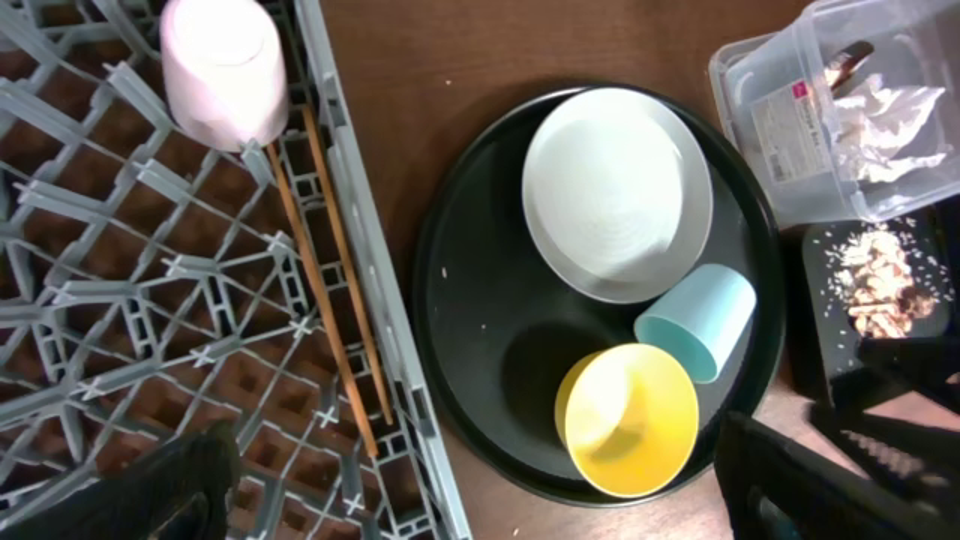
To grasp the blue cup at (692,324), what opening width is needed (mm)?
65 millimetres
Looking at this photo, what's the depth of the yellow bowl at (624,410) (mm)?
428 millimetres
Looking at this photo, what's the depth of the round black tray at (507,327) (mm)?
407 millimetres
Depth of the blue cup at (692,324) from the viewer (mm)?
378 millimetres
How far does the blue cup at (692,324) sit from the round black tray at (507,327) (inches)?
5.7 inches
